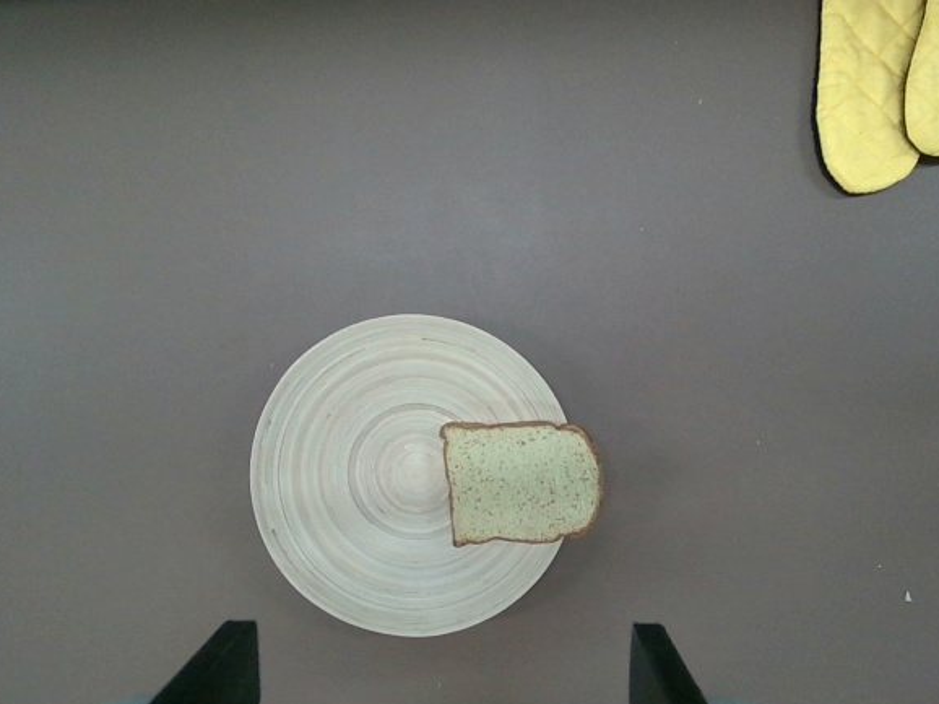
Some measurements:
Q1. how much distance between gripper fingers and the bread @ (523, 480)
A: 756 mm B: 404 mm
A1. B

